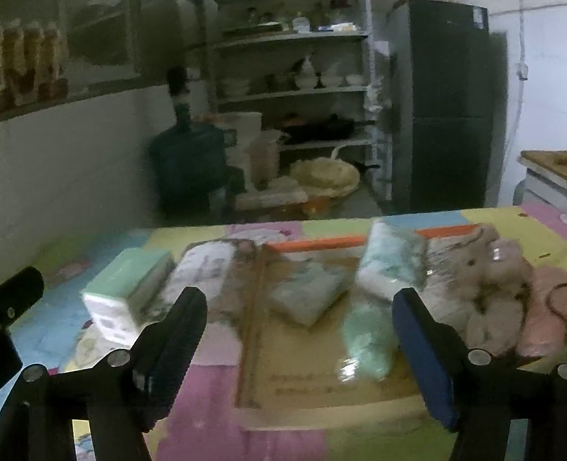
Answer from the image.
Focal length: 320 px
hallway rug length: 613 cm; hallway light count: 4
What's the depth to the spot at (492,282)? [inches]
8.7 in

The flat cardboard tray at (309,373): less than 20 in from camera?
yes

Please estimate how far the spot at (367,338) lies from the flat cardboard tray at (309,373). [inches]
2.3 in

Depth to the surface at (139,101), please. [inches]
37.5 in

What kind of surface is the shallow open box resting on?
It is resting on a surface with a multicolored patchwork of pink, green, blue and yellow.

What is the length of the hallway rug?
The hallway rug is 613 cm long.

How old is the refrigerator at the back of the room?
The photo doesn't show how old the refrigerator is, so I can't tell.

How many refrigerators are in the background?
Just one.

